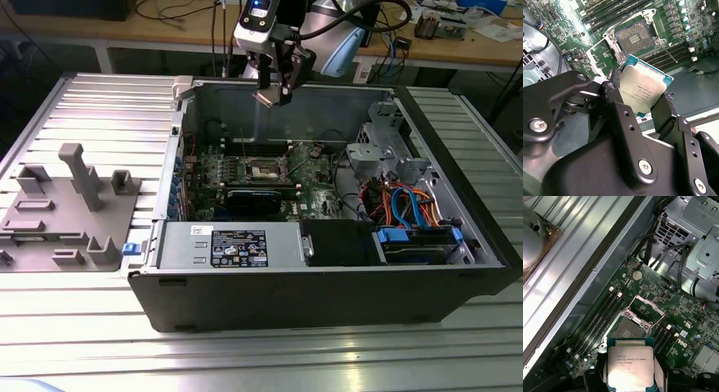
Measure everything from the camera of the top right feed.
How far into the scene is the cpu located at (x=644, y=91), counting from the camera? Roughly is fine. Around 15 cm.
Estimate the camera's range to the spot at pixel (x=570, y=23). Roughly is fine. Maybe 29 cm.
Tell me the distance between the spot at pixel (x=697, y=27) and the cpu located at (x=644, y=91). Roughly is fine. Best guess: 21 cm.
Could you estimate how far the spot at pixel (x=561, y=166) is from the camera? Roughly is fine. About 6 cm from the camera.
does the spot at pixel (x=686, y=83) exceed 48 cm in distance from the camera Nope.
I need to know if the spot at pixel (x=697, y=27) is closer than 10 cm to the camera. Nope.
